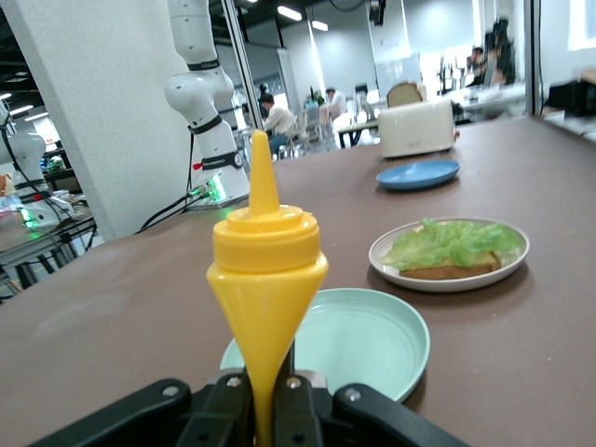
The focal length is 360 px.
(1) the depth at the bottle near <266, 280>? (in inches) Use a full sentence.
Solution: The estimated depth of the bottle near <266, 280> from the camera is 4.6 in.
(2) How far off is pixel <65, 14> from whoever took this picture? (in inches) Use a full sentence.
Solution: From where the picture was taken, pixel <65, 14> is about 40.6 in away.
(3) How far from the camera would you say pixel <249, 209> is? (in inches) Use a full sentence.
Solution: The depth at pixel <249, 209> is 5.1 in.
